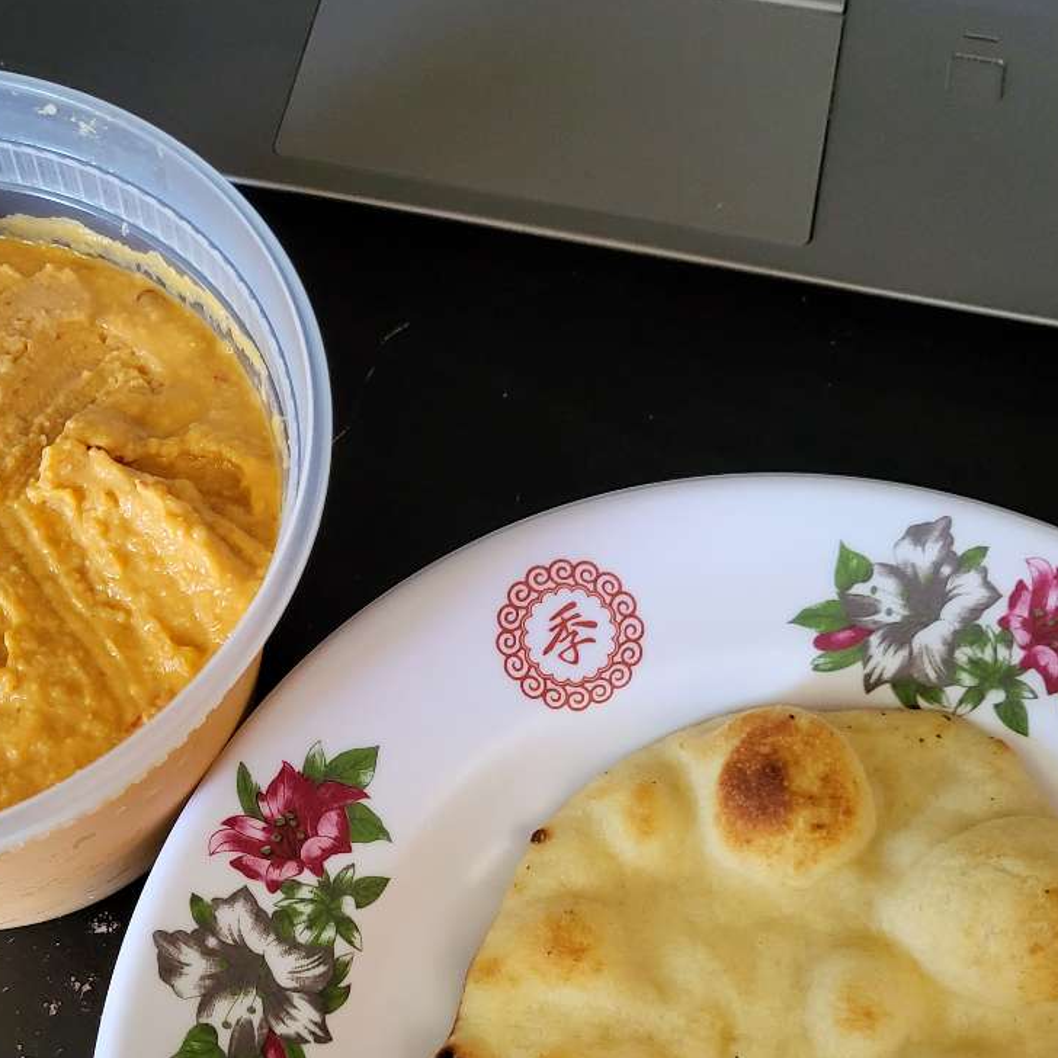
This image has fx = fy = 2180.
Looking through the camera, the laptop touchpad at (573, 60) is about 0.415 m away.
